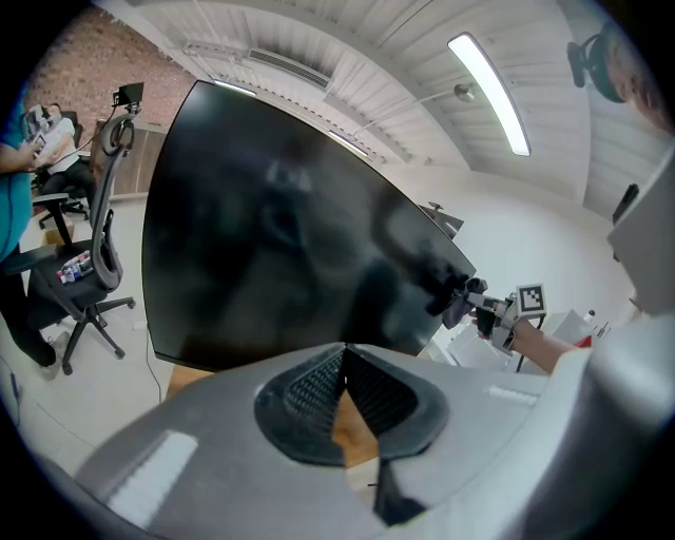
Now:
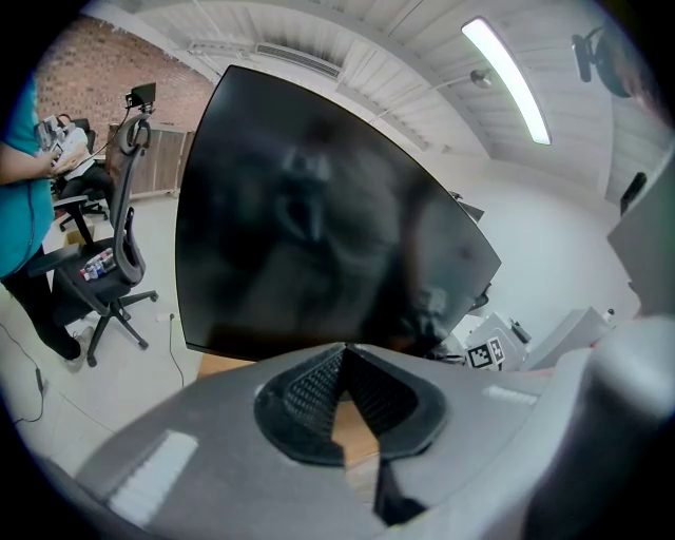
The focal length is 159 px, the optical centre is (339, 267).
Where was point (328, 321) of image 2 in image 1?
[307, 332]
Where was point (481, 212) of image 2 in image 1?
[461, 222]
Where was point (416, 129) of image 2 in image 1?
[400, 142]
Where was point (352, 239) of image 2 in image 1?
[330, 254]
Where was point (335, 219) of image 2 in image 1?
[314, 234]
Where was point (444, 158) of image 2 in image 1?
[426, 170]
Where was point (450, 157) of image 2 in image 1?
[433, 169]
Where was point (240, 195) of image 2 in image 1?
[221, 208]
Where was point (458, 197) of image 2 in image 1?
[438, 208]
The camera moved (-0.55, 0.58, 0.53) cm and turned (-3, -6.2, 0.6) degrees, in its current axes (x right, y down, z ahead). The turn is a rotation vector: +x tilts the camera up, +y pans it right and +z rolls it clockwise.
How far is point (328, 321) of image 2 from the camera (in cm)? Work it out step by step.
In image 1: (307, 332)
Lens distortion: small
Without the rotation = (307, 332) rotated by (3, 6.2, -0.6) degrees = (326, 322)
Parallax in x = 326 - 328 = -2 px, too small to triangulate
Depth: about 22.1 cm
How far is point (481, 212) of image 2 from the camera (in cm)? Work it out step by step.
In image 1: (461, 222)
Lens distortion: too large to triangulate
Depth: about 138.2 cm
